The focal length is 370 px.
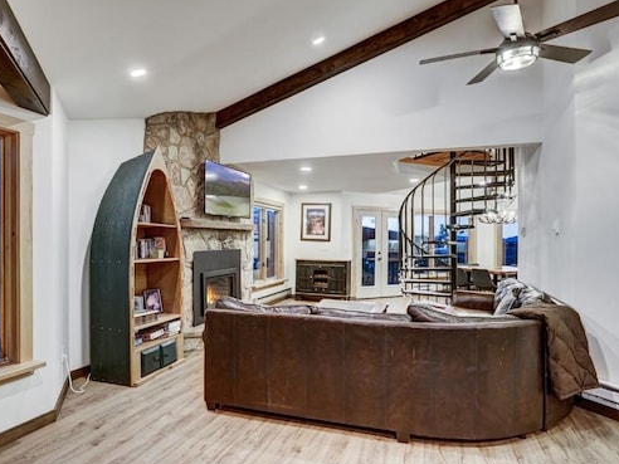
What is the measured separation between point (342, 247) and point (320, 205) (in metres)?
1.01

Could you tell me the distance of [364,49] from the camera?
13.8ft

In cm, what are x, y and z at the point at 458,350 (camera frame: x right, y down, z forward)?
(93, 74, 231)

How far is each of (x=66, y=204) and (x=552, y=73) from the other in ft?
14.9

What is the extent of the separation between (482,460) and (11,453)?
2.86 meters

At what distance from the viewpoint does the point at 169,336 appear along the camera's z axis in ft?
12.4

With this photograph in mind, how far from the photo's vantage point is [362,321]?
8.15ft

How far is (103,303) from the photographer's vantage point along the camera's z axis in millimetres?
3323

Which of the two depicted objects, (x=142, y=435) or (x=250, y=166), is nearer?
(x=142, y=435)

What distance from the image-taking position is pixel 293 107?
175 inches

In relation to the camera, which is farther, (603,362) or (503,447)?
(603,362)

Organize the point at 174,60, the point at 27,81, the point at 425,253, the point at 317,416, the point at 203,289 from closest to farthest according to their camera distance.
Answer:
the point at 27,81
the point at 317,416
the point at 174,60
the point at 203,289
the point at 425,253

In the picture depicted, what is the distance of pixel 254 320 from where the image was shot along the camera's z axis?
2673mm

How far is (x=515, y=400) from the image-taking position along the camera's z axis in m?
2.36

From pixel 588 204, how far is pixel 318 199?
5483mm

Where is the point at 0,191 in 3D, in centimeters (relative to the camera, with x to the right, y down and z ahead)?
(-212, -27, 253)

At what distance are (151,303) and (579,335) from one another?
3.75 meters

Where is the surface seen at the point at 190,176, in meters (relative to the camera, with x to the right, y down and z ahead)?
(-1.41, -0.65, 4.40)

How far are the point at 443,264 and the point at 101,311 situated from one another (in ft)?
15.9

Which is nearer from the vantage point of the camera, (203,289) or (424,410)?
(424,410)

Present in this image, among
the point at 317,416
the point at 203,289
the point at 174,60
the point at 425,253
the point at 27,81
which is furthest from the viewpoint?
the point at 425,253

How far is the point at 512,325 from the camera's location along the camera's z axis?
2.36 m

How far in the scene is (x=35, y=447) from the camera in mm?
2288
